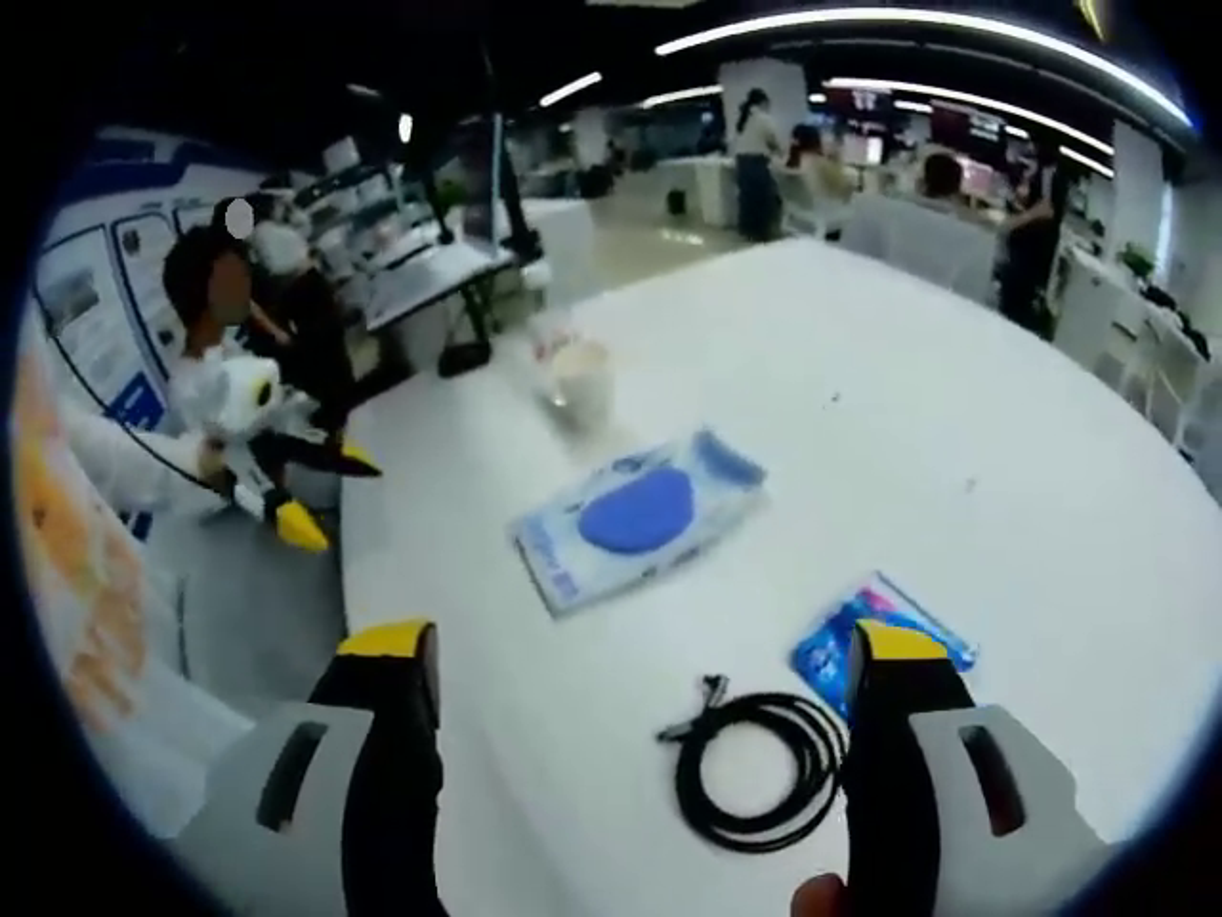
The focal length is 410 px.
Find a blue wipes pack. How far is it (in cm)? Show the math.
Location: (640, 512)
Edges: (531, 570), (750, 460)
Apparent size = √((750 − 531)² + (570 − 460)²) = 245 px
Actual size ≈ 21.4 cm
Depth = focal length × actual size / apparent size = 410 × 21.4 / 245 = 35.8 cm
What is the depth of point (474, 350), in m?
0.622
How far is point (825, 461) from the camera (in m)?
0.379
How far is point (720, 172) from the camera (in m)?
3.336
